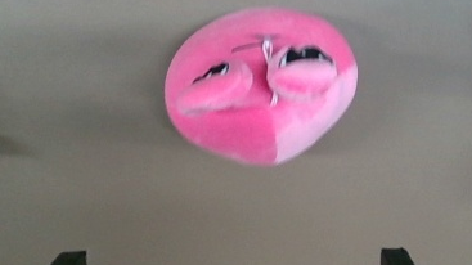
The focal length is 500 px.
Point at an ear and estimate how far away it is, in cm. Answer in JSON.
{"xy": [223, 85], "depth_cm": 37.5}
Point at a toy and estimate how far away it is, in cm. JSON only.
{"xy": [263, 79], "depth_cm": 40.9}
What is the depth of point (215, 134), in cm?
44.5
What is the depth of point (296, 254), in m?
0.60
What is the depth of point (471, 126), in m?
0.56
